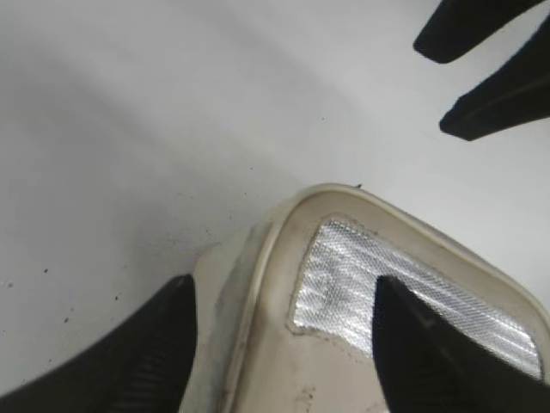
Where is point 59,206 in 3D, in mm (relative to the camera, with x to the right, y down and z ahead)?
(-137, 9, 271)

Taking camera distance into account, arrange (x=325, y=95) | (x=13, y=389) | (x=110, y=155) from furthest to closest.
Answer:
1. (x=325, y=95)
2. (x=110, y=155)
3. (x=13, y=389)

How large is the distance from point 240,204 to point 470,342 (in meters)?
0.234

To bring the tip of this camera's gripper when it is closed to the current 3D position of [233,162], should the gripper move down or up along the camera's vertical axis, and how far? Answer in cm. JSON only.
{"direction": "up", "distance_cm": 5.8}

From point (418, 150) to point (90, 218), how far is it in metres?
0.264

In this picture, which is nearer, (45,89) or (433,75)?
(45,89)

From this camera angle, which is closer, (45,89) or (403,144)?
(45,89)

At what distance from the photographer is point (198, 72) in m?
0.322

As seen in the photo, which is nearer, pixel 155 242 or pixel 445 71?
pixel 155 242

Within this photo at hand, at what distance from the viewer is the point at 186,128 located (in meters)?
0.309

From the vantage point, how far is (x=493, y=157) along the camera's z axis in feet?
1.273

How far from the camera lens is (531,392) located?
67 mm

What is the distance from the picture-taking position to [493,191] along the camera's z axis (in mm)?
379

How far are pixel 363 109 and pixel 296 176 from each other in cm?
8.9

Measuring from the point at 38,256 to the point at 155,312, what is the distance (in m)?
0.205

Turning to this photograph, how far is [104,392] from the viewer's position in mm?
66

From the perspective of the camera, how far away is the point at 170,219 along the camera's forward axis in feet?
0.954

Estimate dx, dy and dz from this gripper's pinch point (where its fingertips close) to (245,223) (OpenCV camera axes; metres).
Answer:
(-0.024, -0.013, 0.187)

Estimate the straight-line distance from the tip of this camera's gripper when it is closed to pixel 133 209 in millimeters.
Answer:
193

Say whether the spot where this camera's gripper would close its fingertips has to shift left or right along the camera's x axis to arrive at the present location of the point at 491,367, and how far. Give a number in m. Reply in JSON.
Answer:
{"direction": "right", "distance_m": 0.035}

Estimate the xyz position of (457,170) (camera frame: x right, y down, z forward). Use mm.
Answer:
(160, -19, 373)

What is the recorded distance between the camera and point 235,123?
321 millimetres

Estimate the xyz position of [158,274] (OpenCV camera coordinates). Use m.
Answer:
(-0.077, 0.054, 0.280)

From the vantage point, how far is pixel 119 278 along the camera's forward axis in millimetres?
273

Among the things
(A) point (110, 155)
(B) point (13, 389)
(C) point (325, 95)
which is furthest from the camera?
(C) point (325, 95)

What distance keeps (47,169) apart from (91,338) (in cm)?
11.1

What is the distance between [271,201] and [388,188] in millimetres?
102
